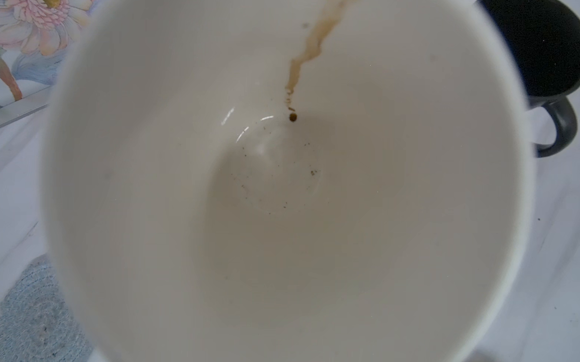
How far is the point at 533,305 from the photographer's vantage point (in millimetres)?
260

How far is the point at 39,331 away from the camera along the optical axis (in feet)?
0.748

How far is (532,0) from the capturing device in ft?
0.671

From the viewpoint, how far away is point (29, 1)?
9.14 inches

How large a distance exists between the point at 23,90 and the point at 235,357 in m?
0.431

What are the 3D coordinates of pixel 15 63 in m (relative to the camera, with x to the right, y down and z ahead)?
(-0.325, -0.130, 0.269)

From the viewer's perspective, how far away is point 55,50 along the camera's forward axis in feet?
0.917

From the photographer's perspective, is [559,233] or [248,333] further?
[559,233]

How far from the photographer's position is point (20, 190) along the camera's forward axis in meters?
0.260

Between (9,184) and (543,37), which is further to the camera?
(9,184)

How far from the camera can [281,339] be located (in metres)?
0.077

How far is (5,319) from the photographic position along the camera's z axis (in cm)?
22.9

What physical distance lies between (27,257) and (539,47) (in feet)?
1.686

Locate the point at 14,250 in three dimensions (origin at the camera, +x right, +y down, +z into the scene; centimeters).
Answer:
(-29.4, 6.9, 24.6)

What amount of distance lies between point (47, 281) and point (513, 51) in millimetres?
486

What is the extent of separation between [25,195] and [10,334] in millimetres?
132

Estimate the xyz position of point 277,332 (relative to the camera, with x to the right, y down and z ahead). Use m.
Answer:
(-0.004, 0.045, 0.080)

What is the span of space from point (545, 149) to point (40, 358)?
0.479 m

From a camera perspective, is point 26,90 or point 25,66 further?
point 26,90

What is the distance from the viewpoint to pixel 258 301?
0.301 feet

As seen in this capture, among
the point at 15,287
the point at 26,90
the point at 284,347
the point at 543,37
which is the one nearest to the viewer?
the point at 284,347

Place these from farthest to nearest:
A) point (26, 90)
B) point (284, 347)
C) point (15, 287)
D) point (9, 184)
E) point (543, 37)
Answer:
point (26, 90)
point (9, 184)
point (15, 287)
point (543, 37)
point (284, 347)

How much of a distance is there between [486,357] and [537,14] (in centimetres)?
27.8
